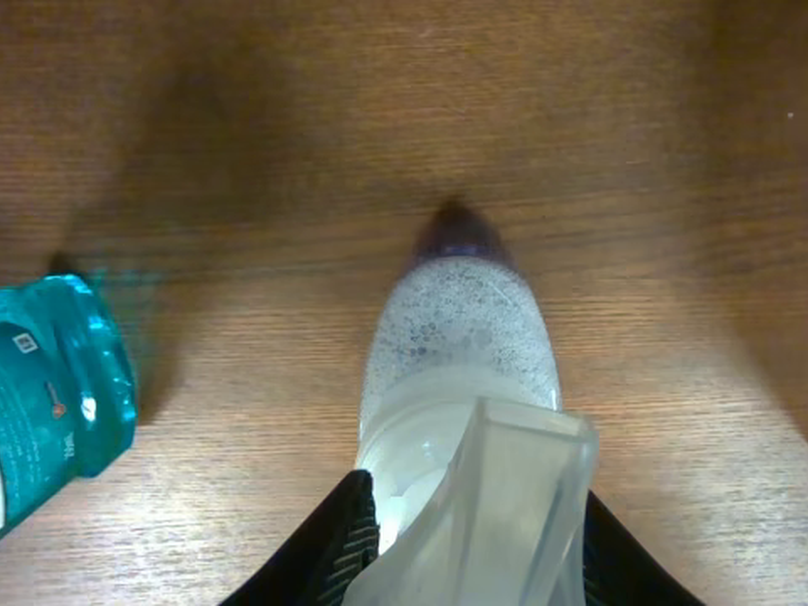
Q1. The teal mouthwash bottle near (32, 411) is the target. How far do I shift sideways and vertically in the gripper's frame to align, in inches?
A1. left by 5.4 / down by 1.3

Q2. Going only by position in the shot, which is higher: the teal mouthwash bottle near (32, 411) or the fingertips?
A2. the teal mouthwash bottle near (32, 411)

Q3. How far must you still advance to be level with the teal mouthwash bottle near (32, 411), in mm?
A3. 67

